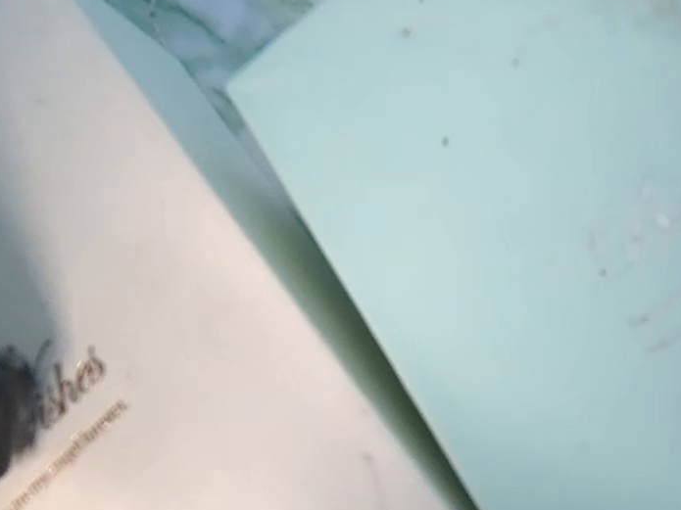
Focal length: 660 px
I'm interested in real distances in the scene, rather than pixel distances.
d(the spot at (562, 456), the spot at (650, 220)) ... 3 centimetres
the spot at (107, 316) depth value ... 9 centimetres
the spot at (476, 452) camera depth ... 7 centimetres
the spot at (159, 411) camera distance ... 9 centimetres
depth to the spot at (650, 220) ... 7 centimetres
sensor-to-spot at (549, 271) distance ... 8 centimetres
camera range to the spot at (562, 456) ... 7 centimetres
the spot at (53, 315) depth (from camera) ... 9 centimetres
